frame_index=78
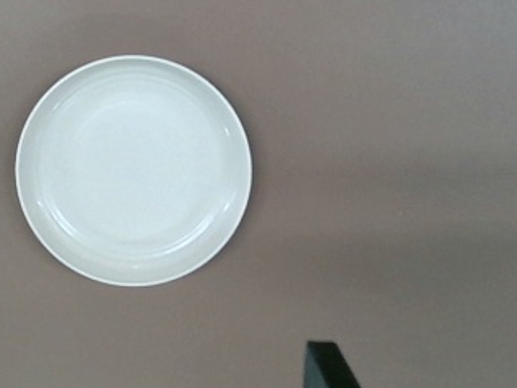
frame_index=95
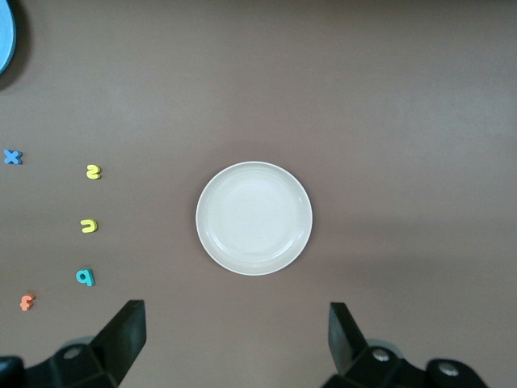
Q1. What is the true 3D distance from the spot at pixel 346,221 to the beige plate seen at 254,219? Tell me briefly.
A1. Close to 16.3 centimetres.

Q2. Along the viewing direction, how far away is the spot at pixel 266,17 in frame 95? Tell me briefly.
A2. About 51.2 centimetres from the camera.

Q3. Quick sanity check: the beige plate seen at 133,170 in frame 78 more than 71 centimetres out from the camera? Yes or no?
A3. no

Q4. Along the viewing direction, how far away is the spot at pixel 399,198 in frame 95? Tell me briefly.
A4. Close to 54.9 centimetres.

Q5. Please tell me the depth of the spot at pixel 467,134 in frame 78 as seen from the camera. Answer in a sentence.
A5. The spot at pixel 467,134 in frame 78 sits about 57.2 centimetres away.

